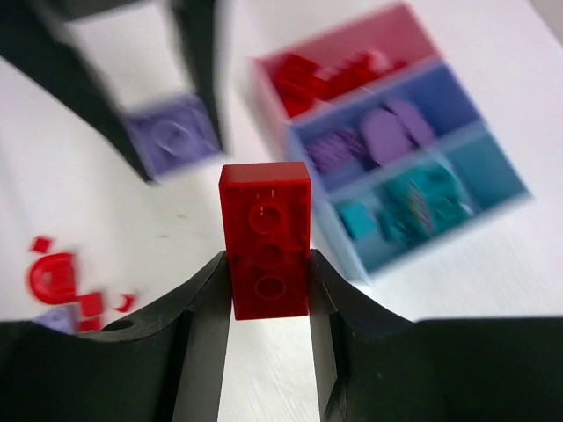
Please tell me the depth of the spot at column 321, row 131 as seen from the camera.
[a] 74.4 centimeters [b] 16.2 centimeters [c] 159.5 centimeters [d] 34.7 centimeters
d
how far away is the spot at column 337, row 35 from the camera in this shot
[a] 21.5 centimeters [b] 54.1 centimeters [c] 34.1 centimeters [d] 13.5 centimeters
c
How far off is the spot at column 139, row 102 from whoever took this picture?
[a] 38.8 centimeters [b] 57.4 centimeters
a
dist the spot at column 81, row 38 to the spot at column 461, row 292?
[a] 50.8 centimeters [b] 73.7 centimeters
a
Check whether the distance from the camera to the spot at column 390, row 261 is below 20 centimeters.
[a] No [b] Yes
a
